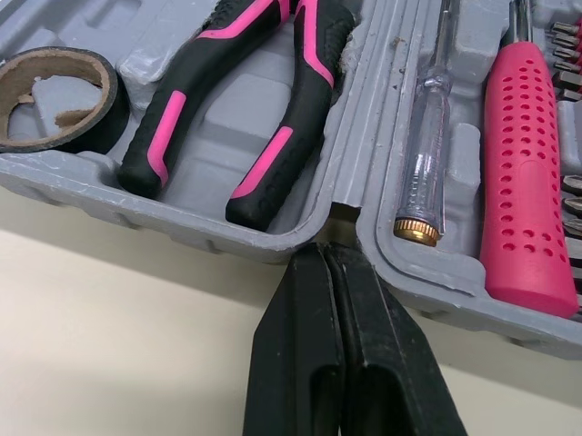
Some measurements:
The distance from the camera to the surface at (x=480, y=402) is 3.6 in.
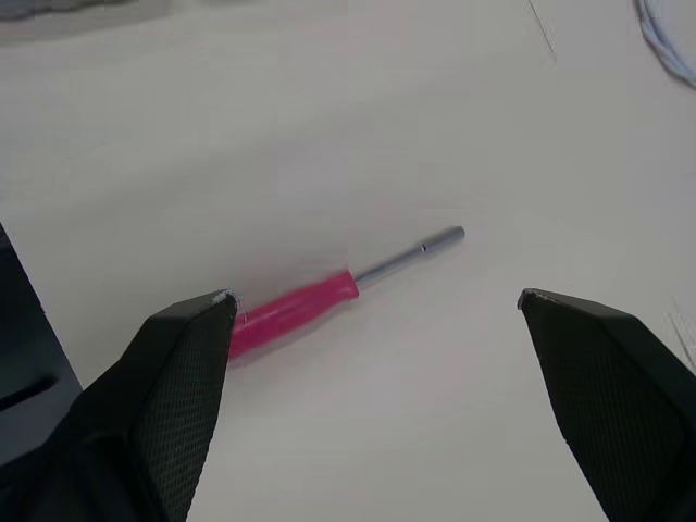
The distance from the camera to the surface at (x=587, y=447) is 3.0 in.
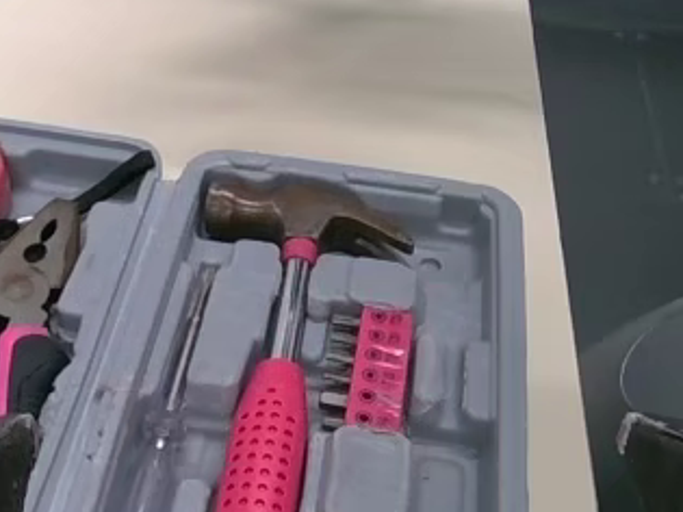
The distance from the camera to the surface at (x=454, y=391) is 10.2 in.
